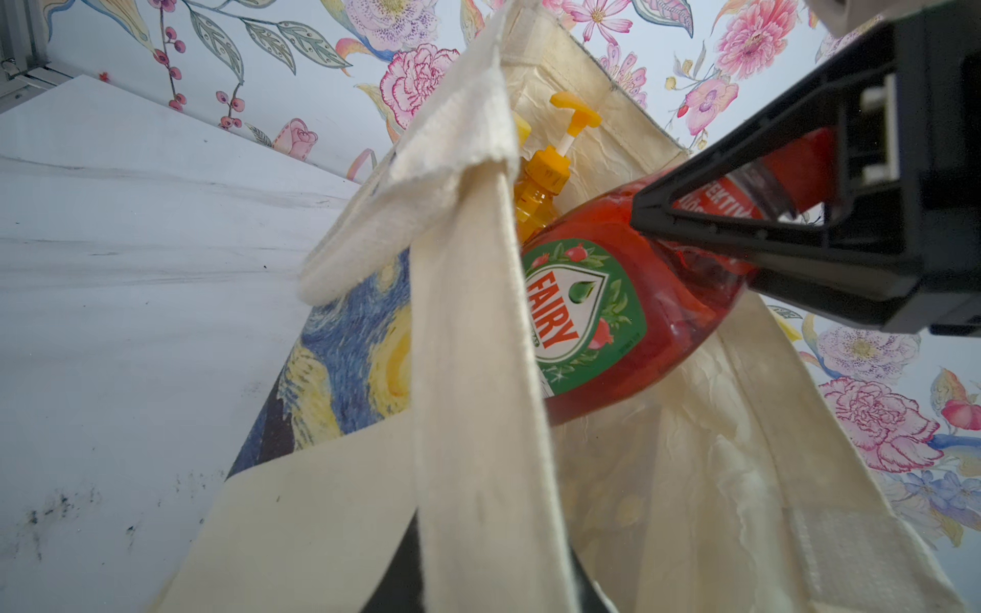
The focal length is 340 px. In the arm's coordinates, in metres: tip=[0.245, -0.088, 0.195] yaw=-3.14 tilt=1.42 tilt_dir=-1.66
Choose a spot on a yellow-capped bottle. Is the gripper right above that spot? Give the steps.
Yellow-capped bottle: pixel (546, 173)
Where the gripper would land: below the image
Error right in the image ~ 0.037 m
Error up in the image ~ 0.229 m
Image right, in the arm's axes = (cos(yaw), sin(yaw)) = (cos(-3.14), sin(-3.14)) = (-1.000, -0.002)
Image up, in the arm's axes = (-sin(yaw), cos(yaw)) = (0.002, -1.000)
Move = error right * image right + error up * image up = 0.037 * (-1.000, -0.002) + 0.229 * (0.002, -1.000) = (-0.037, -0.229) m
Target = tip + move = (0.245, -0.088) + (-0.037, -0.229) = (0.208, -0.317) m
Length of the move = sqrt((-0.037)**2 + (-0.229)**2) = 0.232 m
Lined up (within 0.02 m)? 0.232 >= 0.02, so no
